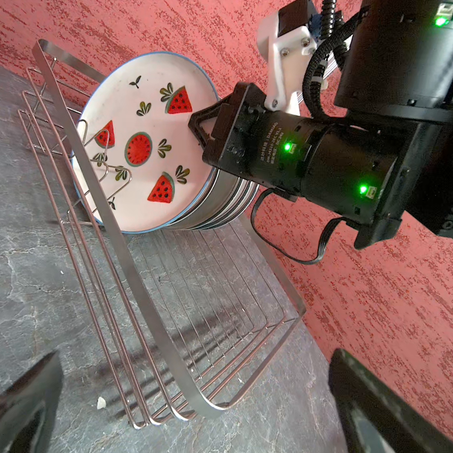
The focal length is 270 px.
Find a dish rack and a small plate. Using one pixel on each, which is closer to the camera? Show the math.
Dish rack: at (195, 302), depth ≈ 41.3 cm
Small plate: at (141, 146), depth ≈ 35.1 cm
Comparison: 35.1 < 41.3
Closer to the camera: small plate
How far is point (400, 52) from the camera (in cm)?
13.7
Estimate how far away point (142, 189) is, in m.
0.34
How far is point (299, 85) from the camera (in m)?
0.24
